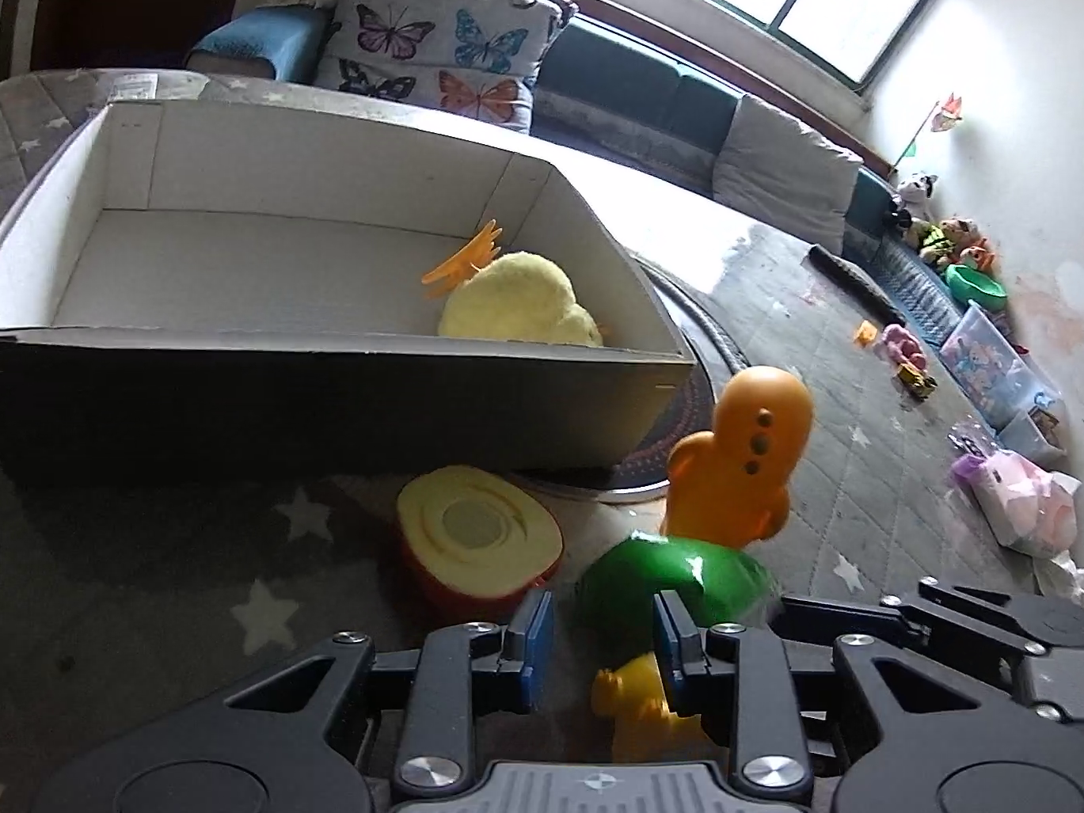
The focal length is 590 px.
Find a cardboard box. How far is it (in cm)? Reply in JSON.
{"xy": [200, 298], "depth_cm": 22.3}
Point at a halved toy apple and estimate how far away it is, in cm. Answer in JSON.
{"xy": [477, 541], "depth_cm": 18.9}
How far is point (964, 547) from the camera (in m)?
0.412
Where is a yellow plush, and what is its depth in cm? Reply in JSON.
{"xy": [521, 295], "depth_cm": 25.2}
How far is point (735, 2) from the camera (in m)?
2.120
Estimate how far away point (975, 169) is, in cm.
196.9
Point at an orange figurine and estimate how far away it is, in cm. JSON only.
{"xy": [728, 477], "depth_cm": 23.1}
